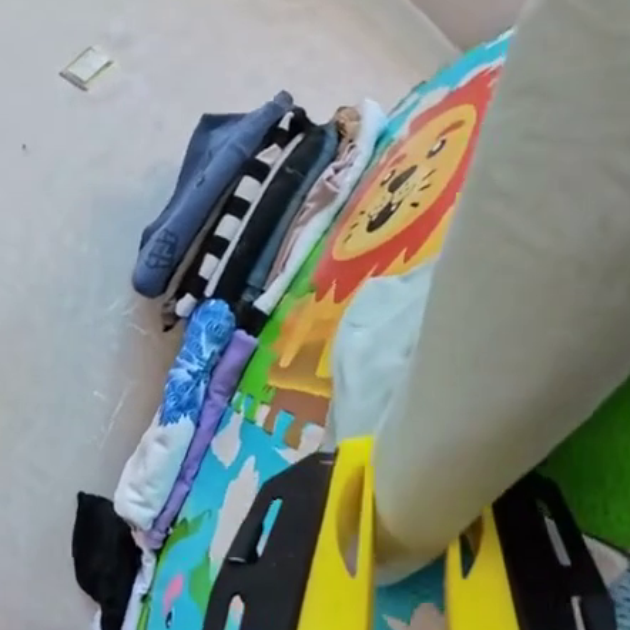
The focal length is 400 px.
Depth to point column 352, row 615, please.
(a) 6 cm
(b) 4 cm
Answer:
(a)
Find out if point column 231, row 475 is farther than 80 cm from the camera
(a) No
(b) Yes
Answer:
(a)
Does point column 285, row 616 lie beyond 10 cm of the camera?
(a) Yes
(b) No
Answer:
(b)
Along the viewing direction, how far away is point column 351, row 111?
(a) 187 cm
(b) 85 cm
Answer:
(b)
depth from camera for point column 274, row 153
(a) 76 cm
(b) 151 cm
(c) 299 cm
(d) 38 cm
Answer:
(a)
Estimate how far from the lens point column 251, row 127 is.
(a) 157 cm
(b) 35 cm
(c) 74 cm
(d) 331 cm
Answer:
(c)
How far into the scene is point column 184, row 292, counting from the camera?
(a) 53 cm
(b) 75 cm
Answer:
(b)
